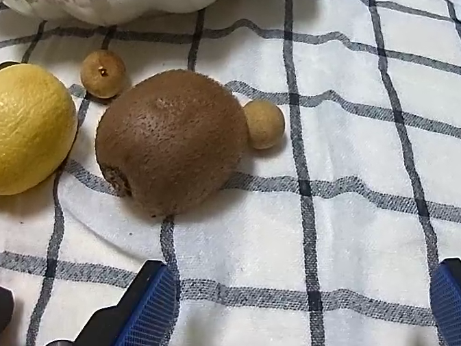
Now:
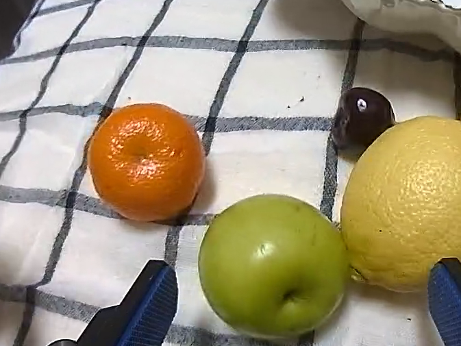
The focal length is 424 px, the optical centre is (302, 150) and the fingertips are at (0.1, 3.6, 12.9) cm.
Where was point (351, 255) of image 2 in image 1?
out of view
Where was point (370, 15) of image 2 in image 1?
[36, 13]
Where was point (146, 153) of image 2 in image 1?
out of view
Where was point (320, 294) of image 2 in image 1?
out of view
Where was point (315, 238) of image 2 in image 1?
out of view
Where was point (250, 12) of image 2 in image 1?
out of view
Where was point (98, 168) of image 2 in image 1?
out of view
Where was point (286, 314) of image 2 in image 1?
out of view
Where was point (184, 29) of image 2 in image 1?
out of view
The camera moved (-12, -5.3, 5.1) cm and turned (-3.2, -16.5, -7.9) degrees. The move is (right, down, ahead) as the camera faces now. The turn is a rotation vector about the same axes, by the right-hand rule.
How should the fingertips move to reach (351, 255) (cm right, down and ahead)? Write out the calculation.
In image 1: out of view, so can't triangulate
Depth ≈ 13.2 cm
Right of the camera ≈ 1.6 cm
Down from the camera ≈ 3.4 cm
From the fingertips = (right, down, depth) − fingertips = (1.6, 3.4, 13.2) − (0.1, 3.6, 12.9) = (1.5, -0.2, 0.3) cm
If I closed now, would that point be between the fingertips? yes
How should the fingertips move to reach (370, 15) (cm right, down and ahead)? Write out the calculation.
In image 1: (36, 13)
Lens distortion: too large to triangulate
Depth ≈ 18.0 cm
Right of the camera ≈ 3.0 cm
Down from the camera ≈ -6.0 cm
From the fingertips = (right, down, depth) − fingertips = (3.0, -6.0, 18.0) − (0.1, 3.6, 12.9) = (2.9, -9.6, 5.1) cm
If I closed now, would that point be between the fingertips? no
